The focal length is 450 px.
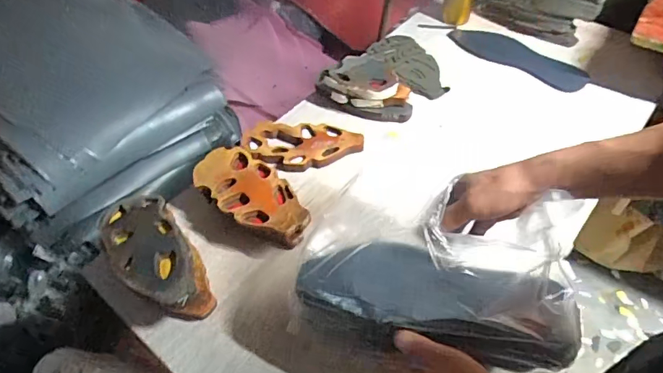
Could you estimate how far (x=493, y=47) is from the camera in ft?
3.62

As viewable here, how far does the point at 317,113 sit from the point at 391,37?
0.33 meters

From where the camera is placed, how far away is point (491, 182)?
0.49 metres

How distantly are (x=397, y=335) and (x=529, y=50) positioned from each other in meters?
0.86

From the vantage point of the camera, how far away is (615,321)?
1.41 m

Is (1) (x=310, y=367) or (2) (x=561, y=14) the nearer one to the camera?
(1) (x=310, y=367)

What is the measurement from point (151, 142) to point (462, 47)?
0.96m

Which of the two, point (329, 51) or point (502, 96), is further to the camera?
point (329, 51)

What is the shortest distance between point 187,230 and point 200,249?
0.133 ft

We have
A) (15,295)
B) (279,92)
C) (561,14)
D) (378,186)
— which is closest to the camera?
(378,186)

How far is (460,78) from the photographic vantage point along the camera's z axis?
1.02 meters

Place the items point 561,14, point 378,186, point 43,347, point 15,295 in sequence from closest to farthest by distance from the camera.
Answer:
point 378,186 → point 561,14 → point 43,347 → point 15,295

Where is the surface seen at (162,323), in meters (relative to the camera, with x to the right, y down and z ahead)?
(-0.251, 0.204, 0.676)

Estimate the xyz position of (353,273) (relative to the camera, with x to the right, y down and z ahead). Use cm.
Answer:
(2.7, 10.7, 56.0)

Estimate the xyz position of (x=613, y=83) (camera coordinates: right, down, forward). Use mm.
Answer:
(608, -222, 980)

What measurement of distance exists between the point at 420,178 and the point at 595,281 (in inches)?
36.77

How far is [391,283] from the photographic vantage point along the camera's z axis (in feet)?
1.83

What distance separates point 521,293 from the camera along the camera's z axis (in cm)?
51.1

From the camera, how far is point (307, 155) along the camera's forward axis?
2.801 ft

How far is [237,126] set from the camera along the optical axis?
173.0cm

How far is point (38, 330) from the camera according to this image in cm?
124.2

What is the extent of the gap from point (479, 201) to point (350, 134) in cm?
41.9

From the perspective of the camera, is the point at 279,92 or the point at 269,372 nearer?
the point at 269,372
